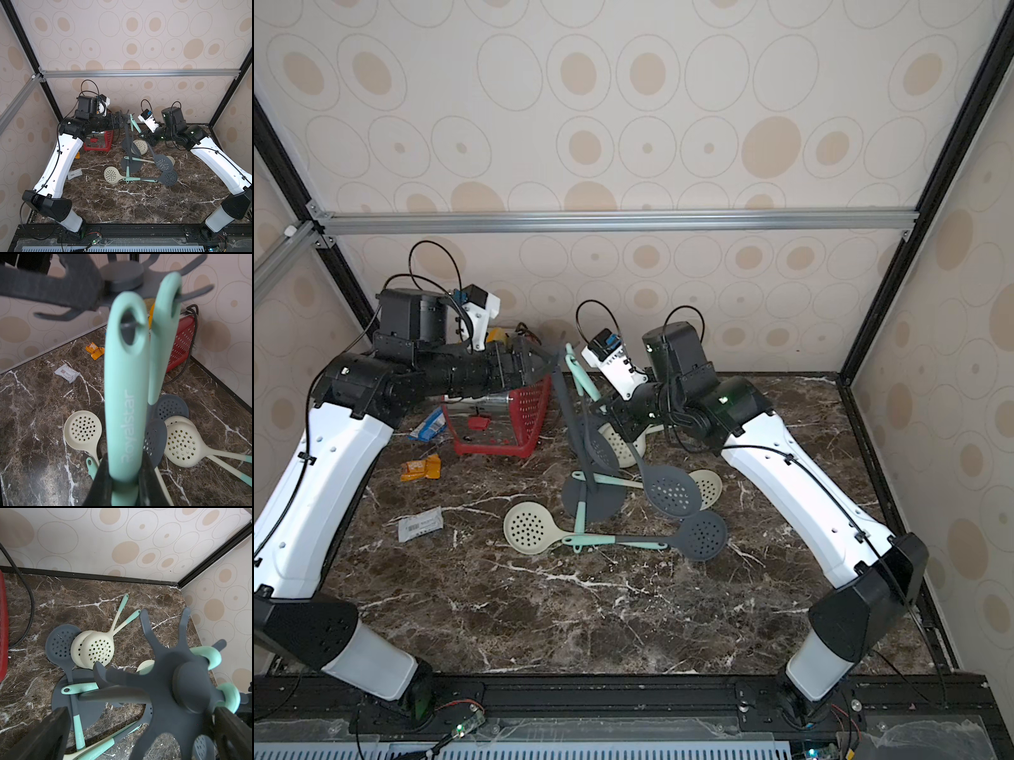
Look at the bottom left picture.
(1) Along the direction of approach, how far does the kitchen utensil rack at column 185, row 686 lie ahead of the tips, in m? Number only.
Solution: 0.008
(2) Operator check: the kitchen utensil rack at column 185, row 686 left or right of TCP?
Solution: right
